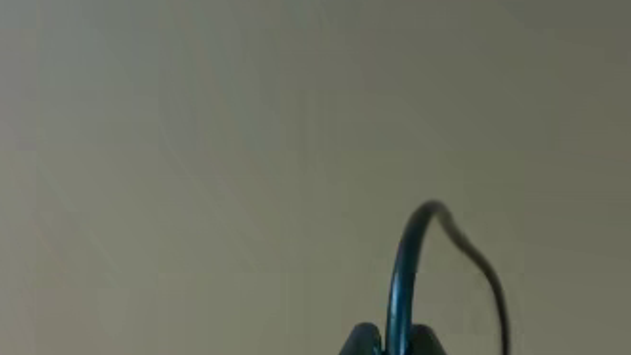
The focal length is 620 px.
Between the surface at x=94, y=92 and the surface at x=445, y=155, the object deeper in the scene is the surface at x=94, y=92.
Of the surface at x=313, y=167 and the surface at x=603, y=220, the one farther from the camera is the surface at x=313, y=167.
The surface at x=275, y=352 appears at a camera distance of 22 in.
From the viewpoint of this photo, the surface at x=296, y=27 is 17 in away.
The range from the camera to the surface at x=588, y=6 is 13 in.
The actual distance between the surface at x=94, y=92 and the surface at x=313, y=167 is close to 8 in.
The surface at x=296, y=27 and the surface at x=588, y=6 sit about 8 in from each other.
